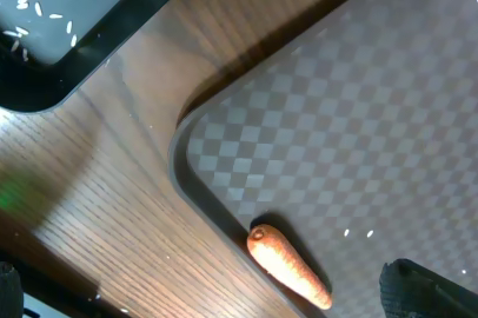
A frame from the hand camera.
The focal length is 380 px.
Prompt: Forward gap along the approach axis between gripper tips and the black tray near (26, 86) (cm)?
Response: 12.0 cm.

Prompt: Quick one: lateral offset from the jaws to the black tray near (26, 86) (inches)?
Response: Left: 3.5 in.

